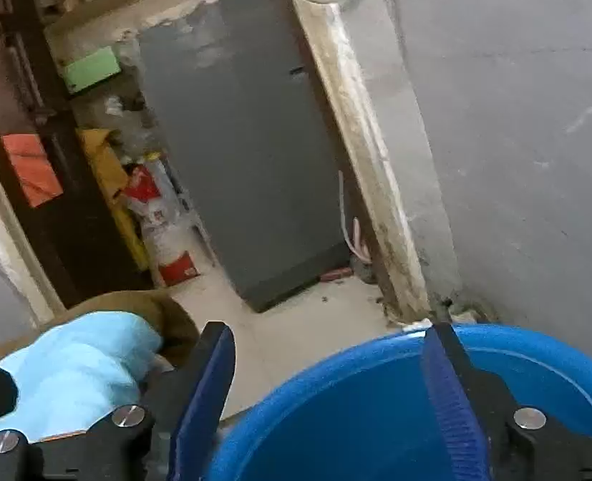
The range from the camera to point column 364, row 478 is 359 millimetres.
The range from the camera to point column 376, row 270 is 1036 millimetres.
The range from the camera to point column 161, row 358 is 383 millimetres.
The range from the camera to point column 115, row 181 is 1586 millimetres.
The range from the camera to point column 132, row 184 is 1592 millimetres.
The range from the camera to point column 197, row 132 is 1082 millimetres.
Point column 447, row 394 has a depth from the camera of 94 millimetres.
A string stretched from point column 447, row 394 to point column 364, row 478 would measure 323 millimetres.
